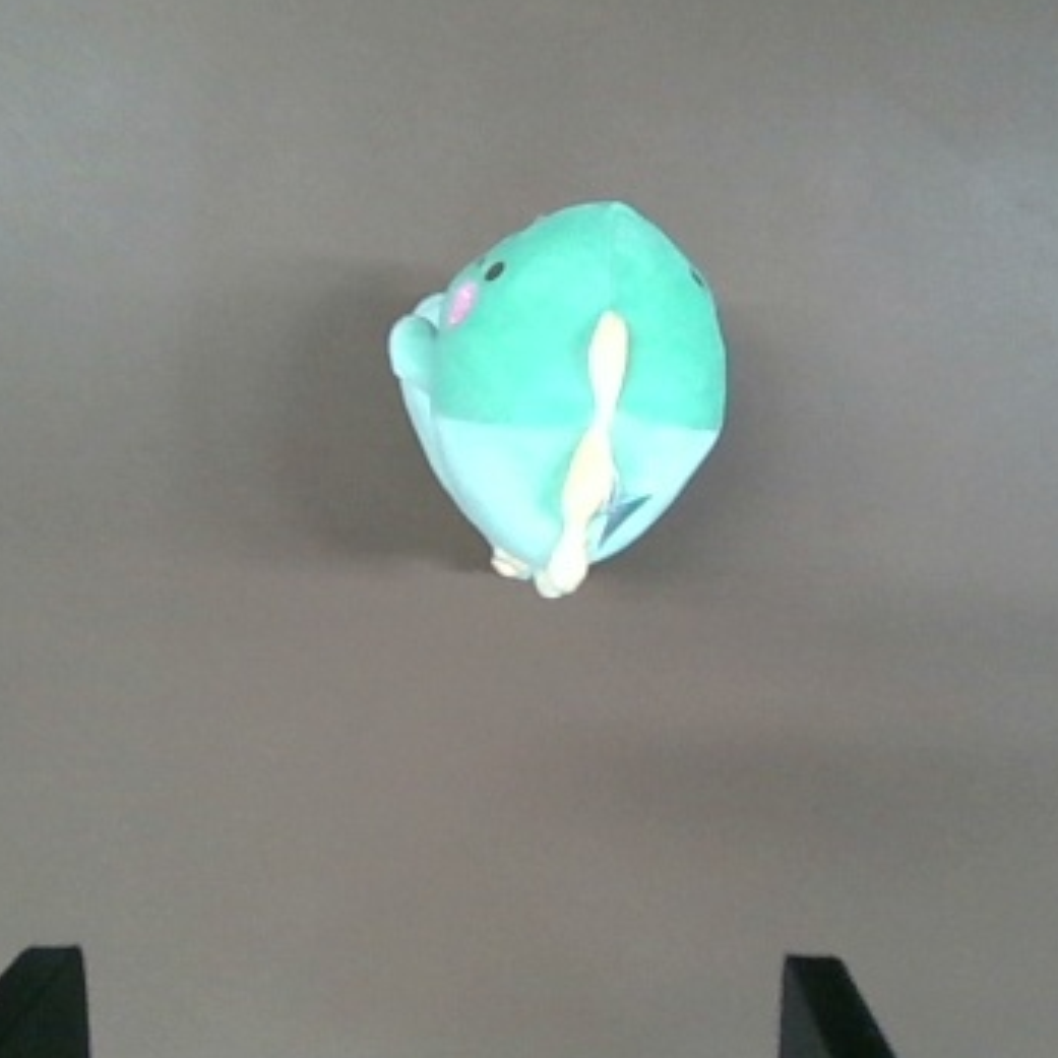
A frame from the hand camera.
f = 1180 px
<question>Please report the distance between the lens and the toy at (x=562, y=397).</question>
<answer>Approximately 37.9 cm</answer>
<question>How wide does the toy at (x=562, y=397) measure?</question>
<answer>Approximately 11.7 cm</answer>
